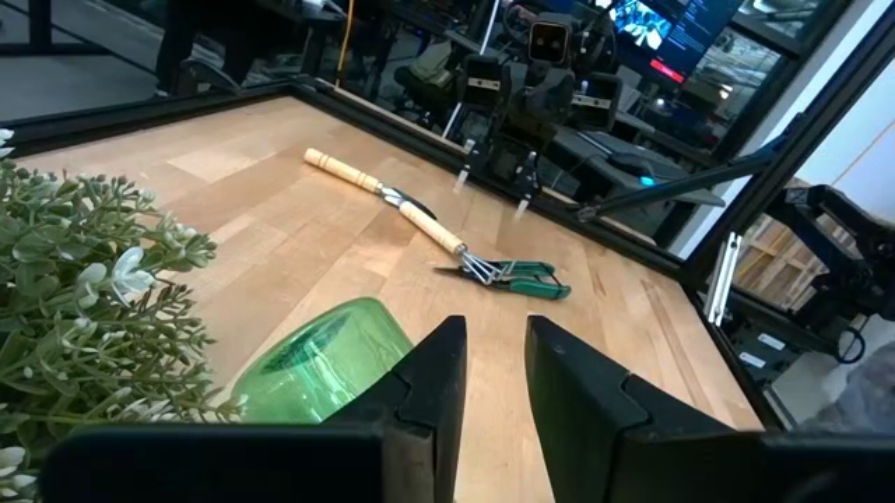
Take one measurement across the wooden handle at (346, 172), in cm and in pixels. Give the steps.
Real span ≈ 9.5 cm
Opposite edges: (305, 153), (376, 186)
Span in the image = √((376 − 305)² + (186 − 153)²) = 78 px
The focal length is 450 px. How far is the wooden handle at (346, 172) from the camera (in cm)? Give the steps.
Distance = focal length × real span / span in the image = 450 × 9.5 / 78 = 54.8 cm
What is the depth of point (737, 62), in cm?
345.7
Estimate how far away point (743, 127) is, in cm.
356.2
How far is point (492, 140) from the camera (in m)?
0.734
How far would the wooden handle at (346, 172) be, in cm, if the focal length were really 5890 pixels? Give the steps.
Distance = focal length × real span / span in the image = 5890 × 9.5 / 78 = 717.4 cm
